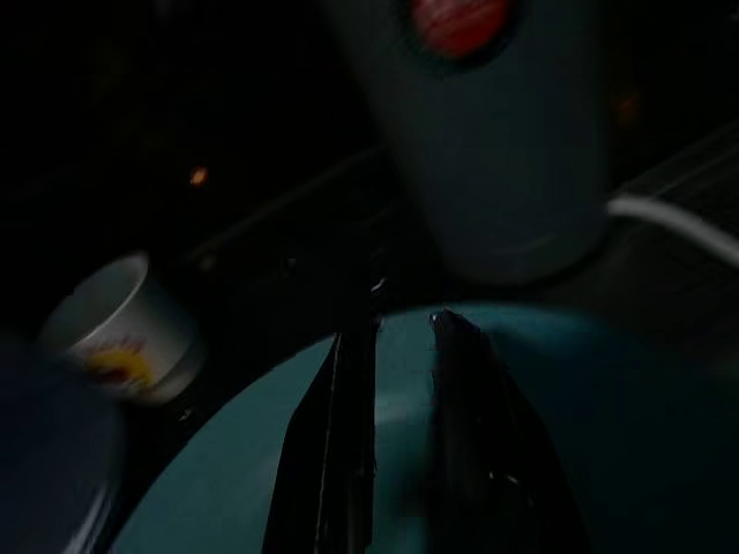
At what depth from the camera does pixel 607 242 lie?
305mm

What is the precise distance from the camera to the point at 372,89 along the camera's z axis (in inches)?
8.46

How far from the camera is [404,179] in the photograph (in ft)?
0.851

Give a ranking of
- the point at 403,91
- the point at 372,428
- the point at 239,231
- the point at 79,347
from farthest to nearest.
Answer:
1. the point at 239,231
2. the point at 79,347
3. the point at 403,91
4. the point at 372,428

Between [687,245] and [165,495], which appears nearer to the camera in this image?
[165,495]

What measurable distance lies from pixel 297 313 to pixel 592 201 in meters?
0.208

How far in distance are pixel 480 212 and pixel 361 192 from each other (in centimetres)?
15.2

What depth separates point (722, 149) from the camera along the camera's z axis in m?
0.304

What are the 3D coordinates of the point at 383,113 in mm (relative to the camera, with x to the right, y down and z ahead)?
(8, -77, 223)

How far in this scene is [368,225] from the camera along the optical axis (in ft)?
1.235

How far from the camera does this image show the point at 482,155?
0.219m

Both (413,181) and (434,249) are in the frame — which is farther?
(434,249)

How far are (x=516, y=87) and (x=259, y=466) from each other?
0.181 meters

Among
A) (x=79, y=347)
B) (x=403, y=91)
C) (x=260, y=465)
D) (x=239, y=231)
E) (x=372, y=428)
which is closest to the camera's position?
(x=372, y=428)

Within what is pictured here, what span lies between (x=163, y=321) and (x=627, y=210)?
12.31 inches

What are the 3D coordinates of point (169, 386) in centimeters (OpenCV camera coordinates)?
(-13.9, 7.7, 32.7)

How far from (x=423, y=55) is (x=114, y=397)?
11.76 inches

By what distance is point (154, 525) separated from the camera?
163 millimetres

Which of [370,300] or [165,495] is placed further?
[370,300]

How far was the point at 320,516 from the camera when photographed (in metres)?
0.064

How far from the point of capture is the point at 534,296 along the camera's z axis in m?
0.301

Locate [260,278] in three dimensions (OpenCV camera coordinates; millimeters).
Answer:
(-89, 3, 388)
